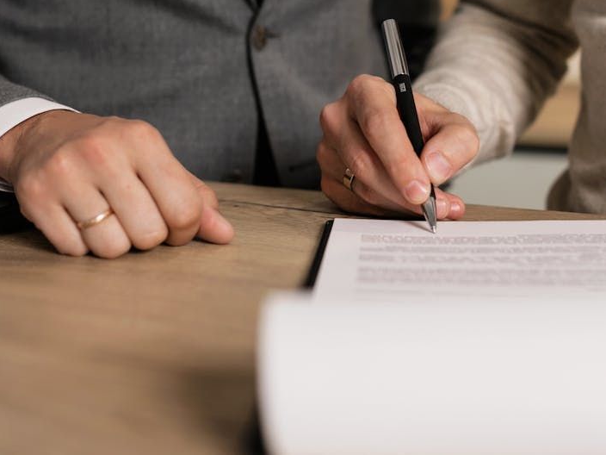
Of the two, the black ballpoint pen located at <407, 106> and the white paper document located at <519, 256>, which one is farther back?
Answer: The black ballpoint pen
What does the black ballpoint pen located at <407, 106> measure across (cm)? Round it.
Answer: Approximately 1 cm
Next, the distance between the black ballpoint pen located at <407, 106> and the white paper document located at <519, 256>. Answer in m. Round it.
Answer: Approximately 0.15 m
